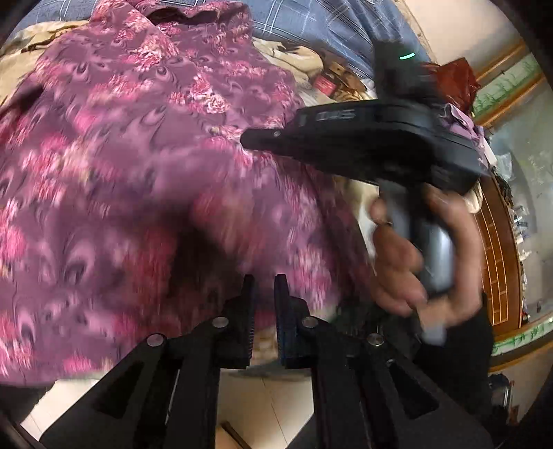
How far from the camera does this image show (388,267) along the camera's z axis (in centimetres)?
10.8

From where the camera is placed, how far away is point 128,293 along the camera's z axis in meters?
0.105

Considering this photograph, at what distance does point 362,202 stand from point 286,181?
13.0 cm

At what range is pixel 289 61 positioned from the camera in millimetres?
337

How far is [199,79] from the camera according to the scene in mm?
190

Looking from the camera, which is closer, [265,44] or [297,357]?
[297,357]

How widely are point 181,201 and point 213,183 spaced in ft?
0.097

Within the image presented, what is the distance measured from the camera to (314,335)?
0.069m

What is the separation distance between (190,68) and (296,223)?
0.719 ft

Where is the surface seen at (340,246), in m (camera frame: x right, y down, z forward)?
(0.077, 0.022, 0.212)

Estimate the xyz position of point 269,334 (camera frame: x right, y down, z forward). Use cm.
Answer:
(0.2, 8.2, 14.4)

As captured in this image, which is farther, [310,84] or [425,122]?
[310,84]

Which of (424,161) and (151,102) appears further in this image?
(151,102)

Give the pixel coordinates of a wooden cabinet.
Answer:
[498,249]

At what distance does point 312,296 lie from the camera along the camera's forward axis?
0.183m

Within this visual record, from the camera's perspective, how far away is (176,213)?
0.134 m

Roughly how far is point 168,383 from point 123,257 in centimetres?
8.6

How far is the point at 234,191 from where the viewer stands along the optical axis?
164mm
